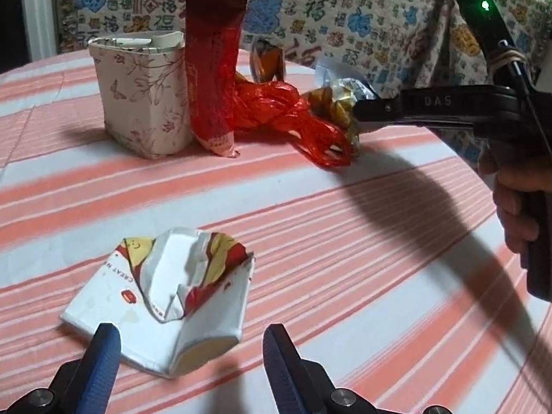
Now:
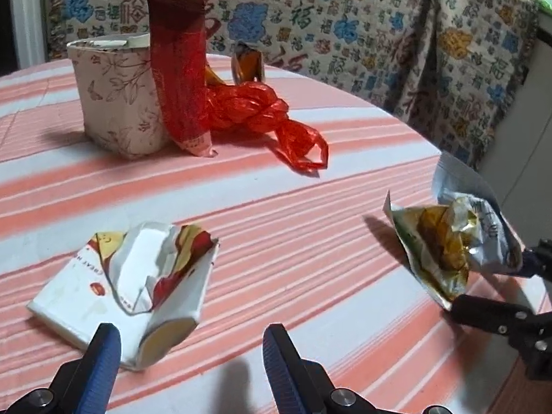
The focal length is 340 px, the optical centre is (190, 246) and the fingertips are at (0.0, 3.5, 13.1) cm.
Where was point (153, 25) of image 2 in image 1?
[190, 20]
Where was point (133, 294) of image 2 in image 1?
[164, 302]
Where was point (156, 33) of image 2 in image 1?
[192, 28]
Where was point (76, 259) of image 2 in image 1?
[106, 266]
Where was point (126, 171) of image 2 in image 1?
[149, 172]
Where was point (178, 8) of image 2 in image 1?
[218, 3]
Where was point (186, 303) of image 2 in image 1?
[227, 320]
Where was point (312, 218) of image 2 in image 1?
[336, 222]
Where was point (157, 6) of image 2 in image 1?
[195, 1]
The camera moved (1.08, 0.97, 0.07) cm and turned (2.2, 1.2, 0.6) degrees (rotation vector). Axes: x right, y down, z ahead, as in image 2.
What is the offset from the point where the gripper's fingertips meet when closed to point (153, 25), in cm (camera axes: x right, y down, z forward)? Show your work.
In image 1: (190, 20)
Lens distortion: too large to triangulate
Estimated depth ≈ 16.2 cm
Right of the camera ≈ -2.0 cm
Down from the camera ≈ -12.5 cm
From the fingertips = (right, down, depth) − fingertips = (-2.0, -12.5, 16.2) − (0.0, 3.5, 13.1) = (-2.0, -16.0, 3.1) cm
If I closed now, would that point be between the fingertips? no
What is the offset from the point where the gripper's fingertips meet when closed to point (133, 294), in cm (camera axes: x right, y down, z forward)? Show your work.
In image 1: (164, 302)
Lens distortion: small
With the camera's turn undone = (164, 302) rotated by (-2.2, -1.2, -0.6) degrees = (157, 316)
Shift in x = 157 − 133 = 24 px
Pixels from centre = 157 − 190 = -33 px
Depth = (focal length × move right − pixels from centre × move ahead) ÷ shift = (340 × 1.08 − (-33) × 0.07) ÷ 24 = (367.2 − (-2.31)) ÷ 24 = 369.51 ÷ 24 = 15.4 cm
Right of the camera = (x − centre x) × depth ÷ focal length = (133 − 190) × 15.4 ÷ 340 = -2.6 cm
Down from the camera = (y − centre y) × depth ÷ focal length = (294 − 246) × 15.4 ÷ 340 = 2.2 cm
From the fingertips = (right, down, depth) − fingertips = (-2.6, 2.2, 15.4) − (0.0, 3.5, 13.1) = (-2.6, -1.3, 2.3) cm
If I closed now, would that point be between the fingertips? no
